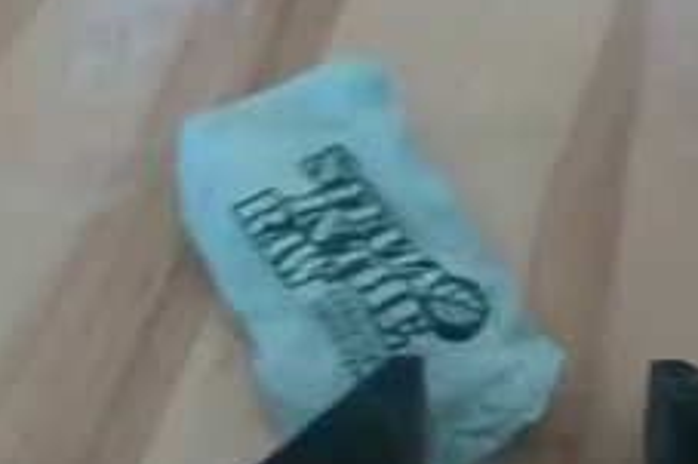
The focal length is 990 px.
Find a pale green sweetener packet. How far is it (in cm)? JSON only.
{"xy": [364, 256], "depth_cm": 11.5}
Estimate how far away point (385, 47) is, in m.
0.14
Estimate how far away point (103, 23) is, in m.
0.14
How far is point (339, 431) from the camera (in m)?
0.09
